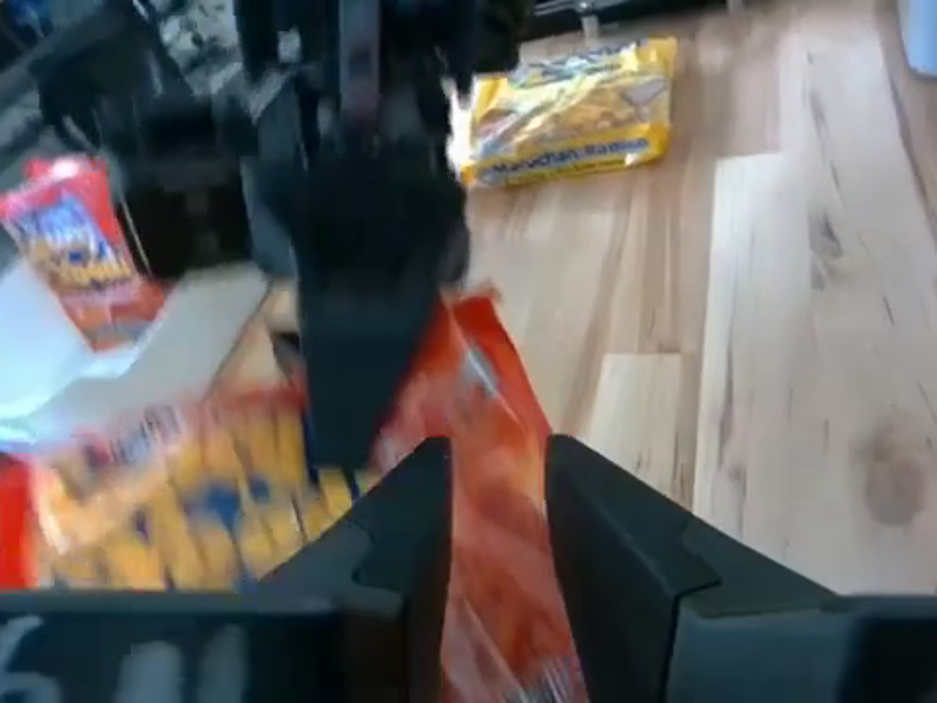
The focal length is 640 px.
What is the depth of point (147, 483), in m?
0.144
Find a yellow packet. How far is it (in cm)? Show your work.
Pixel: (569, 116)
Opposite edges: (471, 129), (669, 98)
Span in the image = √((669 - 471)² + (129 - 98)²) = 200 px
Actual span ≈ 12.6 cm
Depth = focal length · actual span / span in the image = 640 · 12.6 / 200 = 40.3 cm
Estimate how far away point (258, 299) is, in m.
0.427
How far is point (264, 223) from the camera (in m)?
0.166
